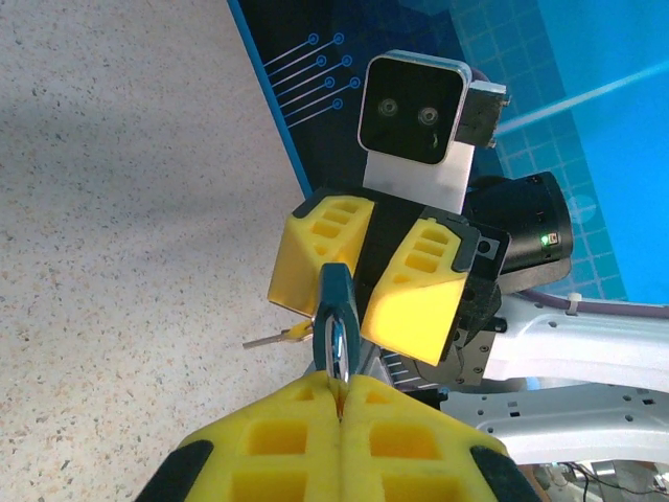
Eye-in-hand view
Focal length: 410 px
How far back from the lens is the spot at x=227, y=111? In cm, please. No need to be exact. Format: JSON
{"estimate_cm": 51}
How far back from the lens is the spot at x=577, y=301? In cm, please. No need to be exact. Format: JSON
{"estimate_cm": 31}
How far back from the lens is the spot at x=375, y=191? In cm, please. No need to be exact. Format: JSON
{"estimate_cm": 19}
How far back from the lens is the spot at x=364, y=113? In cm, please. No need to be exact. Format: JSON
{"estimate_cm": 18}
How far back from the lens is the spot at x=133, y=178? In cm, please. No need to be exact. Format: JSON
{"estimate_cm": 33}
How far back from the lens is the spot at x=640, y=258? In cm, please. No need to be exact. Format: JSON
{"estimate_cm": 60}
